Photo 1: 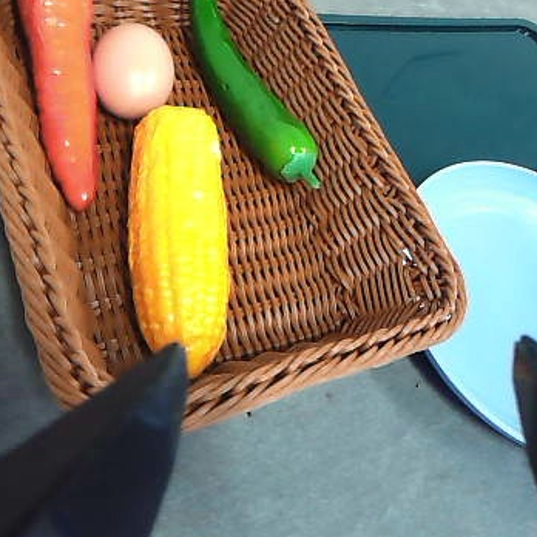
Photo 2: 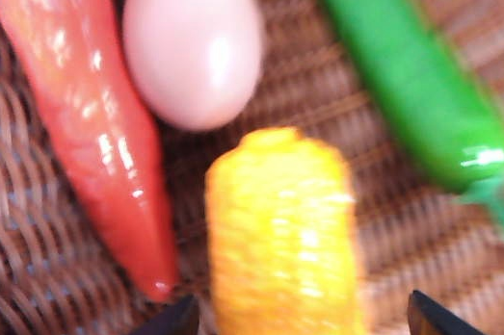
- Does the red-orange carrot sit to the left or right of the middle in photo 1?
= left
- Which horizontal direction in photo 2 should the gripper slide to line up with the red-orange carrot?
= left
